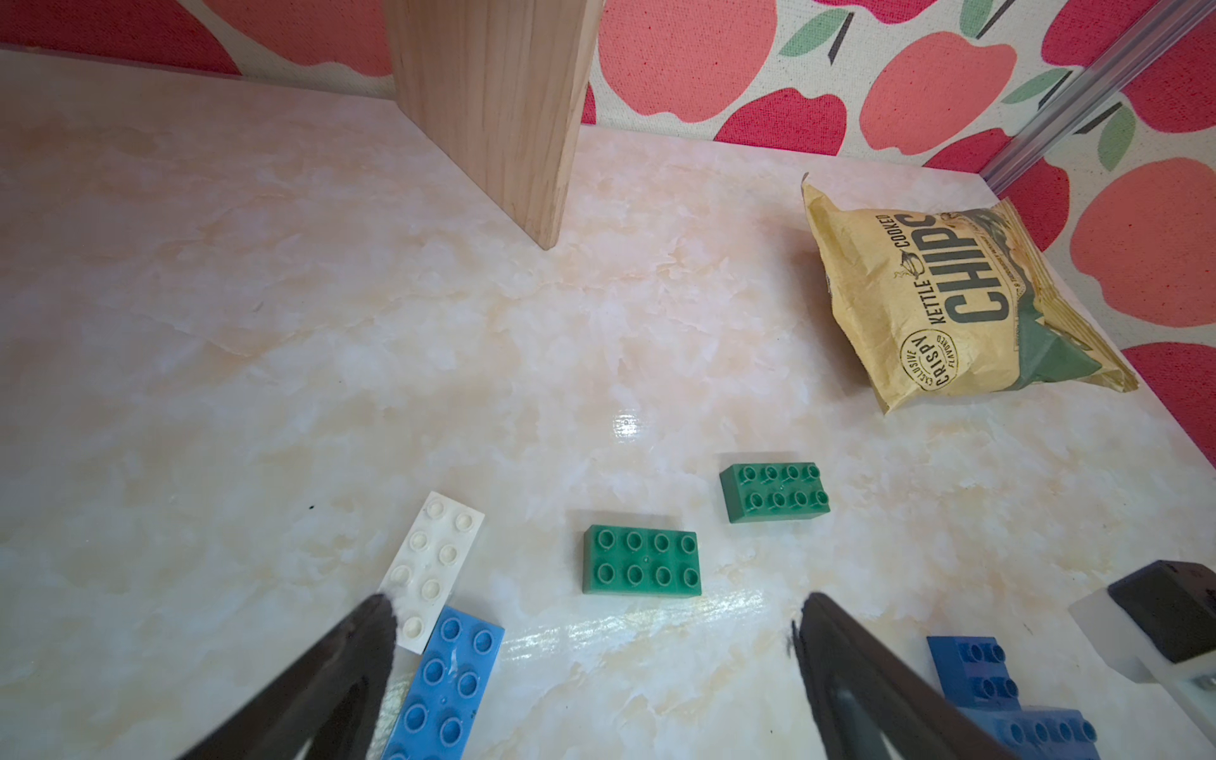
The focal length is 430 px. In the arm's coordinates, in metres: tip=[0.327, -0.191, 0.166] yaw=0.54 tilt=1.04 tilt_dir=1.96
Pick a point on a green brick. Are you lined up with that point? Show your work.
Green brick: at (641, 561)
Going straight down, the gripper lands at: (531, 636)
Error right in the image ≈ 0.056 m
Error up in the image ≈ 0.033 m
Image right, in the arm's axes = (cos(yaw), sin(yaw)) = (cos(0.54), sin(0.54)) = (0.858, 0.514)
Image up, in the arm's axes = (-sin(yaw), cos(yaw)) = (-0.514, 0.858)
Move = error right × image right + error up × image up = 0.056 × (0.858, 0.514) + 0.033 × (-0.514, 0.858) = (0.031, 0.057) m
Target = tip + move = (0.327, -0.191) + (0.031, 0.057) = (0.358, -0.134) m
Distance to move = √(0.031² + 0.057²) = 0.065 m
Lined up (within 0.02 m)? 0.065 ≥ 0.02, so no
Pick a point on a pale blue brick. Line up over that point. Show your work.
Pale blue brick: at (455, 685)
Going straight down, the gripper lands at: (531, 636)
Error right in the image ≈ -0.034 m
Error up in the image ≈ -0.018 m
Image right, in the arm's axes = (cos(yaw), sin(yaw)) = (cos(0.54), sin(0.54)) = (0.858, 0.514)
Image up, in the arm's axes = (-sin(yaw), cos(yaw)) = (-0.514, 0.858)
Move = error right × image right + error up × image up = -0.034 × (0.858, 0.514) + (-0.018) × (-0.514, 0.858) = (-0.020, -0.033) m
Target = tip + move = (0.327, -0.191) + (-0.020, -0.033) = (0.307, -0.224) m
Distance to move = √((-0.020)² + (-0.033)²) = 0.039 m
Lined up already (within 0.02 m)? 0.039 ≥ 0.02, so no
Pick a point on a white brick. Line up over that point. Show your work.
White brick: at (435, 567)
Going straight down, the gripper lands at: (531, 636)
Error right in the image ≈ -0.051 m
Error up in the image ≈ 0.027 m
Image right, in the arm's axes = (cos(yaw), sin(yaw)) = (cos(0.54), sin(0.54)) = (0.858, 0.514)
Image up, in the arm's axes = (-sin(yaw), cos(yaw)) = (-0.514, 0.858)
Move = error right × image right + error up × image up = -0.051 × (0.858, 0.514) + 0.027 × (-0.514, 0.858) = (-0.058, -0.003) m
Target = tip + move = (0.327, -0.191) + (-0.058, -0.003) = (0.269, -0.194) m
Distance to move = √((-0.058)² + (-0.003)²) = 0.058 m
Lined up already (within 0.02 m)? 0.058 ≥ 0.02, so no
